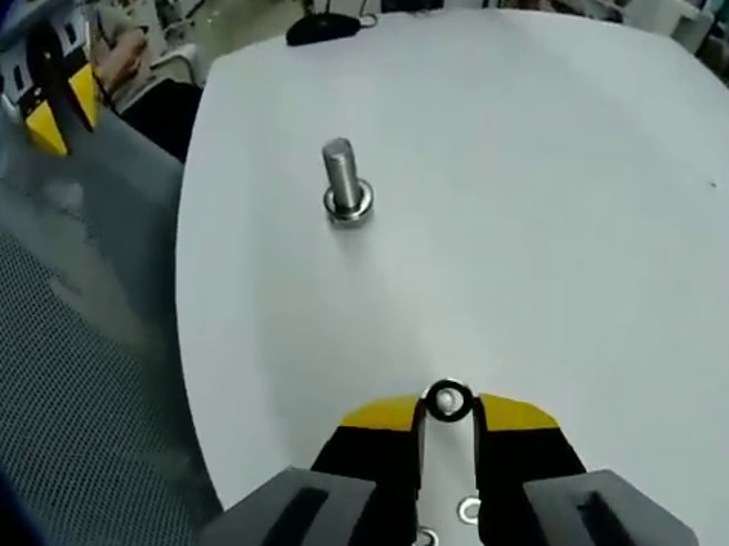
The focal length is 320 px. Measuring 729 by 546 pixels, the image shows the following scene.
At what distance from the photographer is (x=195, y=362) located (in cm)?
21.3

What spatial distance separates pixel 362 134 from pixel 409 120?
0.05 m

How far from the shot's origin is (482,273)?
0.22 metres

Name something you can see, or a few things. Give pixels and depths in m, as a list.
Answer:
- washer (448, 401): 0.129 m
- threaded stud (341, 178): 0.202 m

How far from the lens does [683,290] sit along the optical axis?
0.18 m

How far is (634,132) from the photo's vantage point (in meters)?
0.27

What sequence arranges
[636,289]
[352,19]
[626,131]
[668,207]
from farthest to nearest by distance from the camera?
[352,19] → [626,131] → [668,207] → [636,289]

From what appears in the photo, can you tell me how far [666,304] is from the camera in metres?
0.18

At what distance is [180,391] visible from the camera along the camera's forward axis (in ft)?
0.72

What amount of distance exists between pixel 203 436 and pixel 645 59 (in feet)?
2.96

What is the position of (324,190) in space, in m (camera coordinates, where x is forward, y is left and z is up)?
(0.263, 0.034, 0.067)

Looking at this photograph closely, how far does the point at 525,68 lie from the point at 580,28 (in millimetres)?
333

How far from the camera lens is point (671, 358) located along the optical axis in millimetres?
165

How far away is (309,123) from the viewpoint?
12.05 inches

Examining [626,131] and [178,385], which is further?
[626,131]

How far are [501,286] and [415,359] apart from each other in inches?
3.12

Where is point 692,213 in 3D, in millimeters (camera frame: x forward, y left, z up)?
(213, -351, 61)

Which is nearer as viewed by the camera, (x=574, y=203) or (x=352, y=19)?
(x=574, y=203)
